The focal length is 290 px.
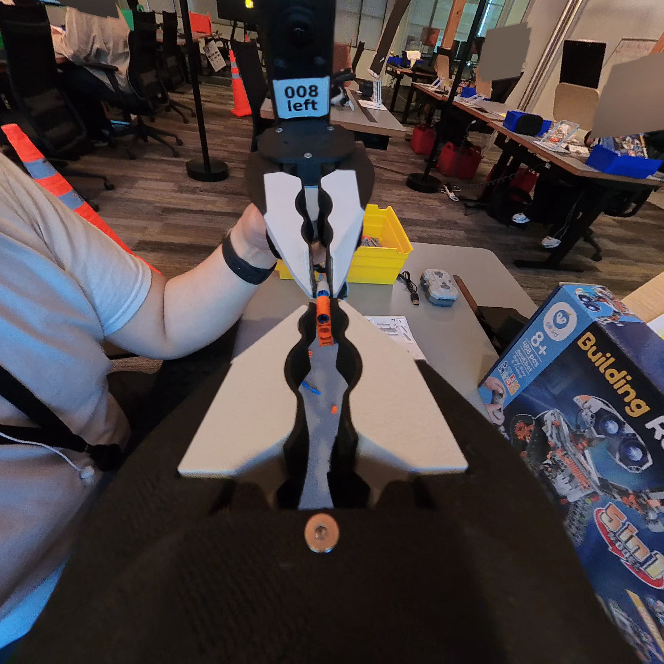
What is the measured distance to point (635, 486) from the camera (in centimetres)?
26.4

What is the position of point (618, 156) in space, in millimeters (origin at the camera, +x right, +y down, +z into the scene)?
(1601, -982, 1656)

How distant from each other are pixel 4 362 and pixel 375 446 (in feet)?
1.088

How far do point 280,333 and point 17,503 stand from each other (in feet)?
0.978

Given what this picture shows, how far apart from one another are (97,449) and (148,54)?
11.861ft

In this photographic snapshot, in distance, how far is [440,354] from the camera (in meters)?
0.557

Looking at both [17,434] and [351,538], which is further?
[17,434]

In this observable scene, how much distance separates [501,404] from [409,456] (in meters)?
0.455

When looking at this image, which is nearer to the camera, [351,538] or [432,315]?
[351,538]

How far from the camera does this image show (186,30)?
2.013 m

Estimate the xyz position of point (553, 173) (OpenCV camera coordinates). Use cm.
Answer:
(147.0, -105.6, 196.0)

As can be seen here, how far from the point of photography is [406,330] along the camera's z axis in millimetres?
588

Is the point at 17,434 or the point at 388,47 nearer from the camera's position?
the point at 17,434

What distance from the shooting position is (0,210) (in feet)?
0.804

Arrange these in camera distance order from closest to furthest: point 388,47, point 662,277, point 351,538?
point 351,538 < point 662,277 < point 388,47

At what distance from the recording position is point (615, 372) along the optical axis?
28.5 cm

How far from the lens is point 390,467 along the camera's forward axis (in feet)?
0.216

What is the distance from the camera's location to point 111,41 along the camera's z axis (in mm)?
2221

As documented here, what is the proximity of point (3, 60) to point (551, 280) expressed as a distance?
3.998m

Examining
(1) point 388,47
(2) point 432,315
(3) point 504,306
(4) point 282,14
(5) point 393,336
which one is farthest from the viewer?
(1) point 388,47

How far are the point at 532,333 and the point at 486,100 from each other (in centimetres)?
424.2

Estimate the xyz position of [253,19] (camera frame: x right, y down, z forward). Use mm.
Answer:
(-1260, -4976, 4591)

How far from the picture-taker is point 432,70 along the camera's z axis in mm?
4863
